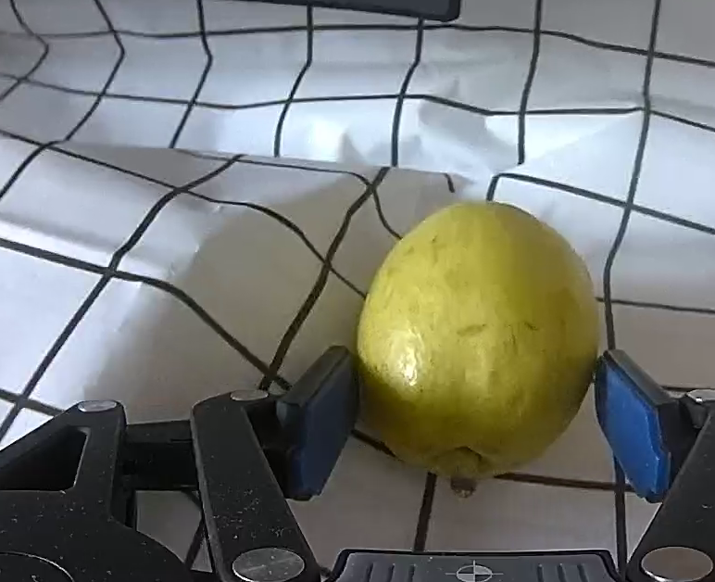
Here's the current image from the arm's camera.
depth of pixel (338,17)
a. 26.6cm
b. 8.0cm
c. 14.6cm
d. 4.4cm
a
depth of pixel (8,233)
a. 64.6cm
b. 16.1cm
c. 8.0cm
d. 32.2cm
b
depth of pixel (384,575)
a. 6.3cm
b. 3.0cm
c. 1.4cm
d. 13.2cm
a
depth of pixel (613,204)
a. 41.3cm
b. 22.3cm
b
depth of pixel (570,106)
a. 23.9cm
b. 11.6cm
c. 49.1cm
a
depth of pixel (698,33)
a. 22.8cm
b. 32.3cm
a
